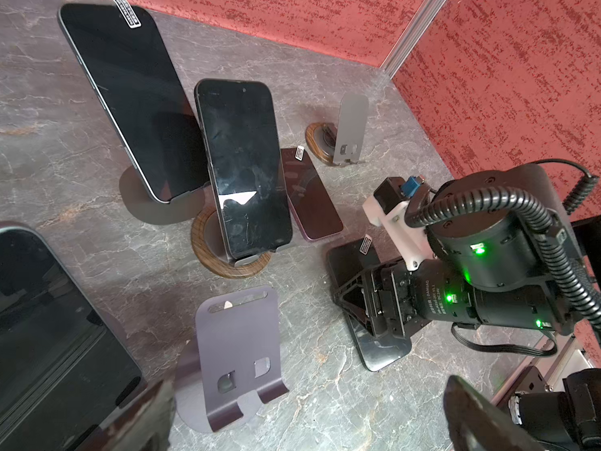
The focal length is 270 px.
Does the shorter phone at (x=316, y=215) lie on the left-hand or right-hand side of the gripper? right
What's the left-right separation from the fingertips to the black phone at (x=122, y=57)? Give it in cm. left by 14.8 centimetres
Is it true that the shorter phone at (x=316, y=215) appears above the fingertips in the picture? yes
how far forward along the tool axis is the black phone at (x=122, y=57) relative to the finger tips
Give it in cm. ~19.8 centimetres
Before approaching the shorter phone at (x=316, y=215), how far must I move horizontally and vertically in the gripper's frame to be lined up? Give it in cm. right by 1.5 centimetres / down by 6.0 centimetres
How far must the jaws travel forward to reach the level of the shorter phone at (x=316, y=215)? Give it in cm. ~30.1 centimetres
